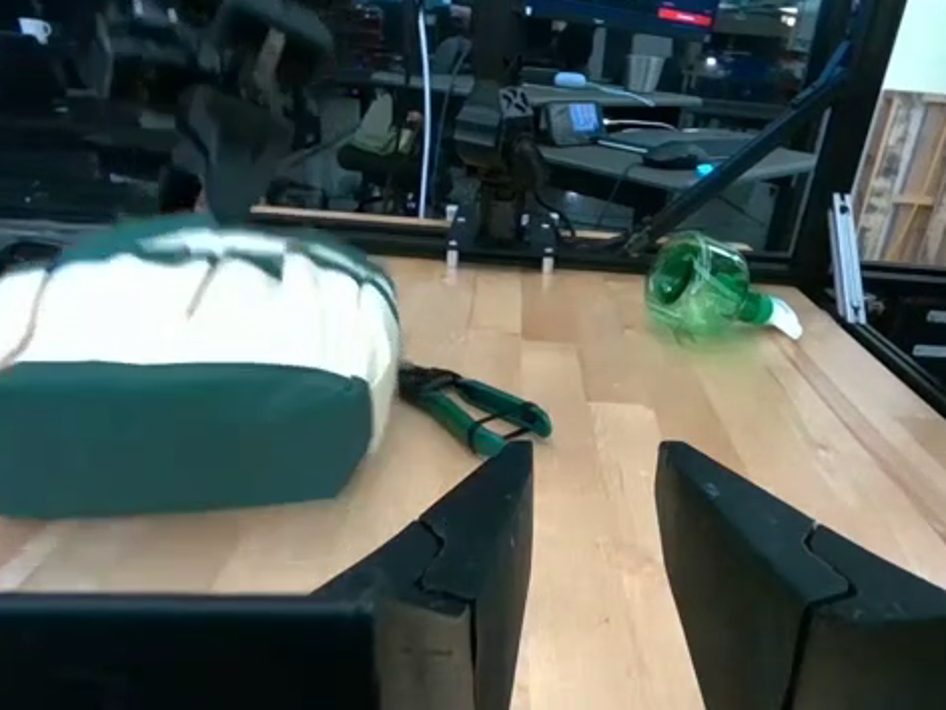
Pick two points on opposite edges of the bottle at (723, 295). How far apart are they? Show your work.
Physical size ~ 8.3 cm
Edges: (723, 334), (724, 246)
Size in the image = sqrt((724 - 723)**2 + (334 - 246)**2) = 88 px
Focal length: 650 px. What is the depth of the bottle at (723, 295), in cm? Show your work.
Distance from the camera = focal length * physical size / size in the image = 650 * 8.3 / 88 = 61.3 cm
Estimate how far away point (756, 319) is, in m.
0.630
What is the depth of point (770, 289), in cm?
77.0
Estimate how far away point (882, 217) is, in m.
3.477
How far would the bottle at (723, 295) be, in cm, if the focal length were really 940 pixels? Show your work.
Distance from the camera = focal length * physical size / size in the image = 940 * 8.3 / 88 = 88.7 cm
